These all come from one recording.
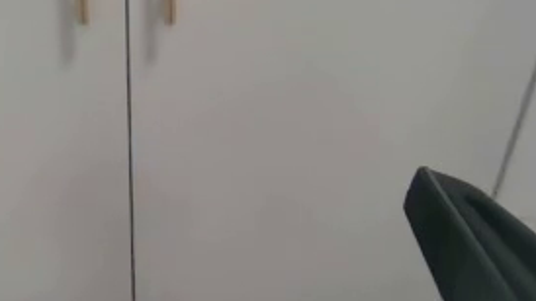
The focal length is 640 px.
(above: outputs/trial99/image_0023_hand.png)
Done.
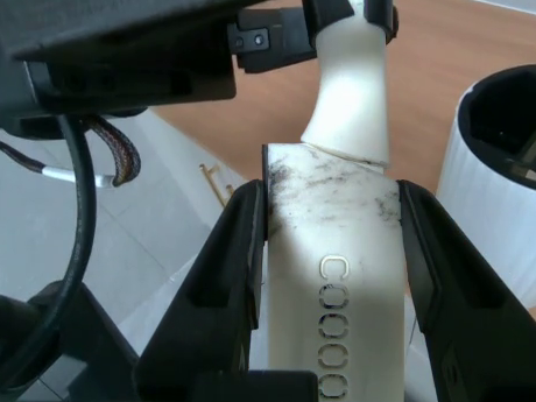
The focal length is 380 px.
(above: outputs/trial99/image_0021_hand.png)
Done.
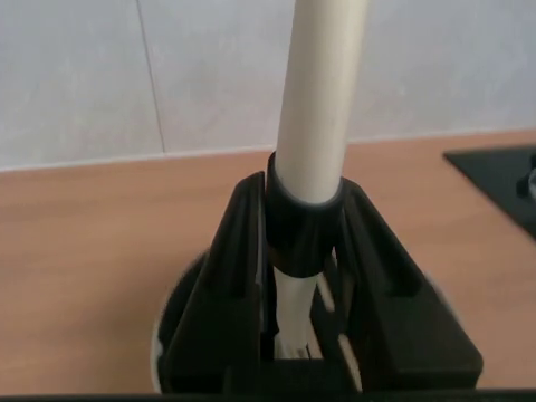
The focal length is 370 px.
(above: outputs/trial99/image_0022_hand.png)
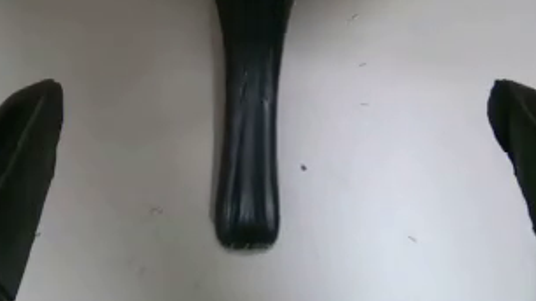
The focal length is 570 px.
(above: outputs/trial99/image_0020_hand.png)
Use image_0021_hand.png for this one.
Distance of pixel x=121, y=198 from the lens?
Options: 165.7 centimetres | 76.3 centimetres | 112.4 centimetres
112.4 centimetres
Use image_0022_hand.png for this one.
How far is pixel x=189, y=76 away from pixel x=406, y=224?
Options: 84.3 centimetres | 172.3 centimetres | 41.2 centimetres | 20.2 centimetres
41.2 centimetres
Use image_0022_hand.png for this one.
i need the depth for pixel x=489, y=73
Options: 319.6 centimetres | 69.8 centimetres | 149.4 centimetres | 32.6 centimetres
69.8 centimetres
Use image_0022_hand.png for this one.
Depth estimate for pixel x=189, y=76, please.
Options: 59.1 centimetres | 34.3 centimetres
59.1 centimetres
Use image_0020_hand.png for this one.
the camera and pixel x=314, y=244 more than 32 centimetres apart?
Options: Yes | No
No
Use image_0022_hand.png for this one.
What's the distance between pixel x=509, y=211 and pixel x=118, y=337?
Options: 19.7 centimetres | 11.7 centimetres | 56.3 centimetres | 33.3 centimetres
56.3 centimetres
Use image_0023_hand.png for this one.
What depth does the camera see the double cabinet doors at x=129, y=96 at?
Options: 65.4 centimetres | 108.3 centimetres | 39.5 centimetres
65.4 centimetres
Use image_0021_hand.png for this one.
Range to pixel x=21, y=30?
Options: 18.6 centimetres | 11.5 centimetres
11.5 centimetres
